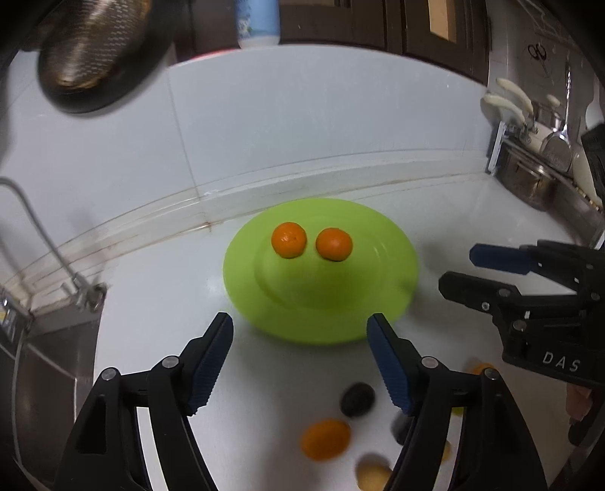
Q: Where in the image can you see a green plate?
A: (302,302)
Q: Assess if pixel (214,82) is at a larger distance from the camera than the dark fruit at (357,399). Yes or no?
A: Yes
